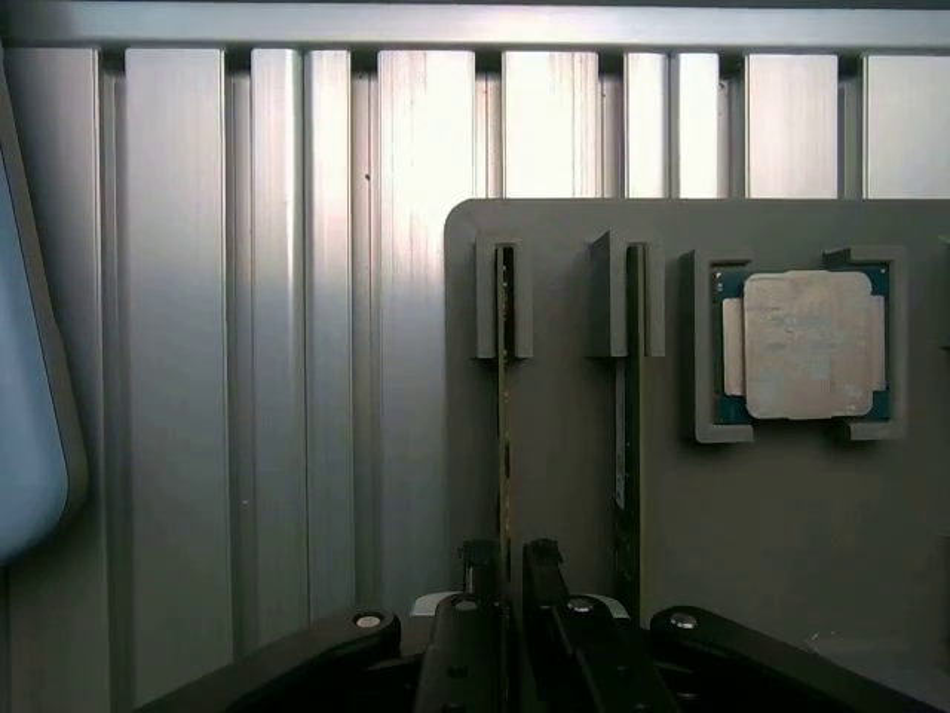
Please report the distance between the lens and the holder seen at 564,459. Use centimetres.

18.2

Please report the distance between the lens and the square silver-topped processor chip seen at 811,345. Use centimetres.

17.0

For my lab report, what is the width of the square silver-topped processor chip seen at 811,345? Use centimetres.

4.9

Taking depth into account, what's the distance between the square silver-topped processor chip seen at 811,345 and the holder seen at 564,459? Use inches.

3.1

